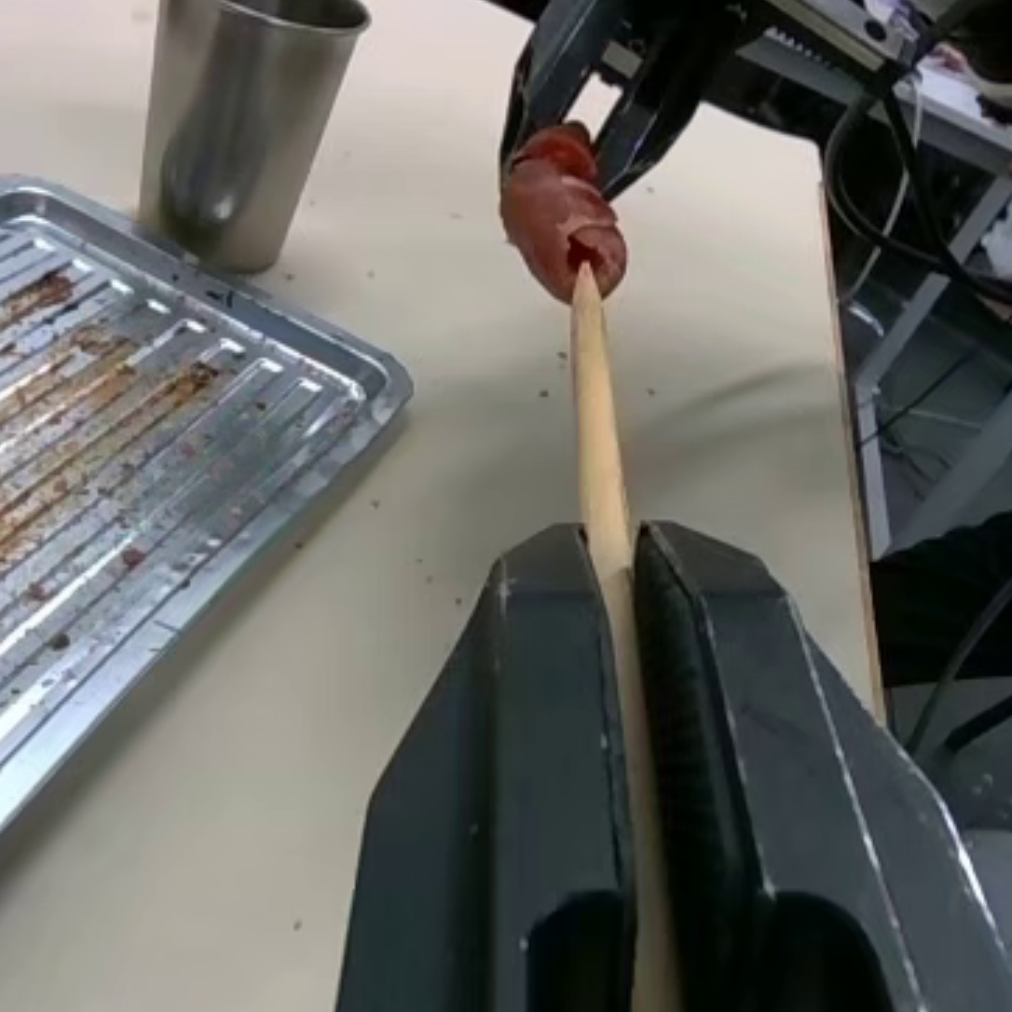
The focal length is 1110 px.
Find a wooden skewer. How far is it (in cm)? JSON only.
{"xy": [596, 448], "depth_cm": 12.6}
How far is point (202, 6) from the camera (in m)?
0.30
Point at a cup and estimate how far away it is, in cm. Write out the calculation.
Pixel: (241, 99)
Edge pixels: (152, 77), (319, 141)
Apparent span = √((319 − 152)² + (141 − 77)²) = 179 px
Real span ≈ 5.1 cm
Distance = focal length × real span / apparent span = 1110 × 5.1 / 179 = 31.6 cm
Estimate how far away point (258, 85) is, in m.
0.32
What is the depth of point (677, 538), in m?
0.09
